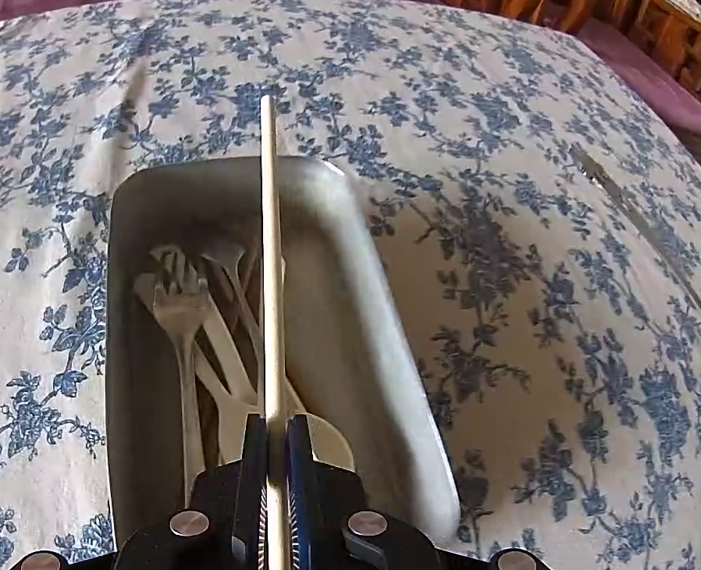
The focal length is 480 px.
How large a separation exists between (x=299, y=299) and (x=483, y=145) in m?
0.237

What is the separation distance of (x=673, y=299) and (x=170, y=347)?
0.383 m

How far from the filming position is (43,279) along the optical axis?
0.774 ft

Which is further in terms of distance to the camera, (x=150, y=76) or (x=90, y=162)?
(x=150, y=76)

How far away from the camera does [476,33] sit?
0.574 metres

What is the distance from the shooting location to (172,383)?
0.714 feet

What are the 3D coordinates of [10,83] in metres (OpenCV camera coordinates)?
(-0.317, -0.204, 0.348)

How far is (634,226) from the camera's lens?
384 mm

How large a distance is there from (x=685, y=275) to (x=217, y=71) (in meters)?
0.464

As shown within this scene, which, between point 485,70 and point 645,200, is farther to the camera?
point 485,70

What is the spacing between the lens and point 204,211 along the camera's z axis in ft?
0.846

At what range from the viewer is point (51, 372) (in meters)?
0.206

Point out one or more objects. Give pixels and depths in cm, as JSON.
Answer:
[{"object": "chopstick", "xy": [271, 279], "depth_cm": 14.5}, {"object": "metal tin", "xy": [356, 300], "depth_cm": 25.3}]

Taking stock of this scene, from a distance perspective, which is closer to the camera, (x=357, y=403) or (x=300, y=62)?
(x=357, y=403)

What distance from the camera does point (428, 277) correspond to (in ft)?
0.958

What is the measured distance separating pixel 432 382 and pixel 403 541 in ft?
0.608

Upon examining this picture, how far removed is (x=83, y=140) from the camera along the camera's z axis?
31.1 centimetres

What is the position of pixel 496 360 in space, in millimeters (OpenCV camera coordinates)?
(85, 42, 267)
